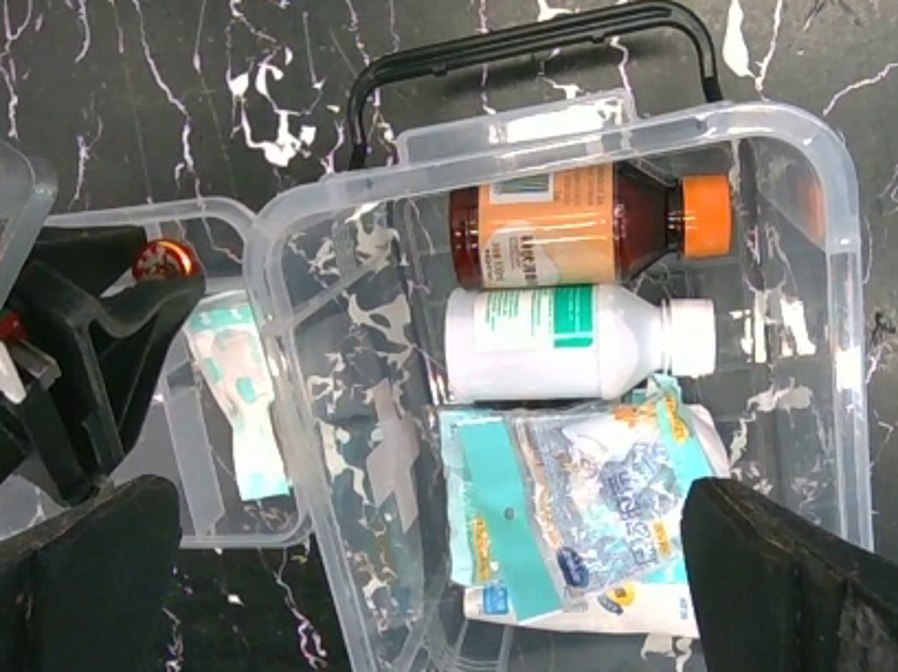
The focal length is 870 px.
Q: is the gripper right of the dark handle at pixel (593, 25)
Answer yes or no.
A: no
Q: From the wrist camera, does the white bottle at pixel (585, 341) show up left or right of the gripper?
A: Looks like right.
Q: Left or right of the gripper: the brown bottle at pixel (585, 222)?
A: It's right for the brown bottle at pixel (585, 222).
